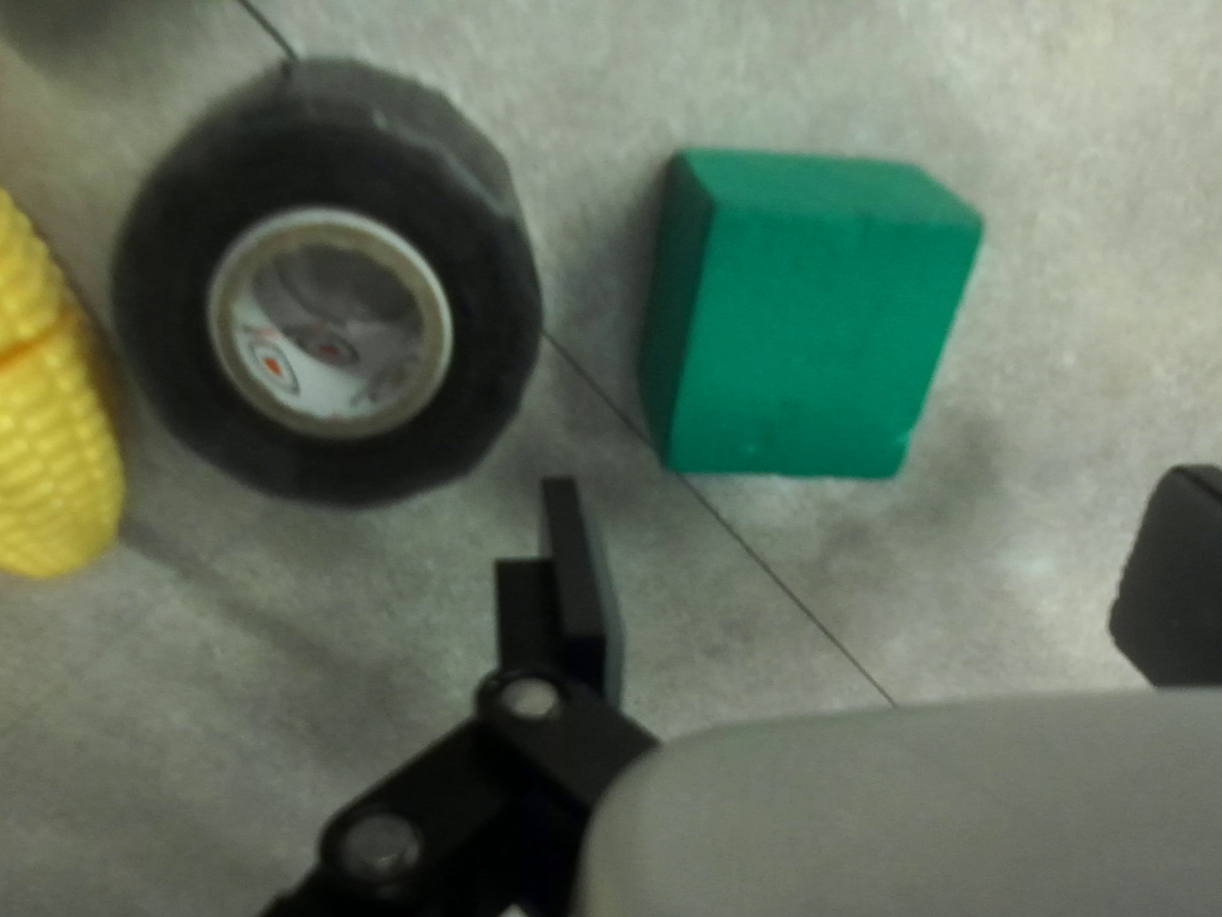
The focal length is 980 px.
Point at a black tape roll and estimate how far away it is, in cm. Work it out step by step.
Pixel: (344, 147)
Endpoints: (181, 141), (491, 442)
Apparent span = sqrt((491 - 181)^2 + (442 - 141)^2) = 432 px
True span: about 5.3 cm
Distance = focal length * true span / apparent span = 980 * 5.3 / 432 = 12.0 cm
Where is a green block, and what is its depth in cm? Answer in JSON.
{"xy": [814, 245], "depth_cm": 12.3}
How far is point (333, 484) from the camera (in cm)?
13.7
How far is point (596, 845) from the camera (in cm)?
7.7
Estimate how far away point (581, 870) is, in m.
0.077
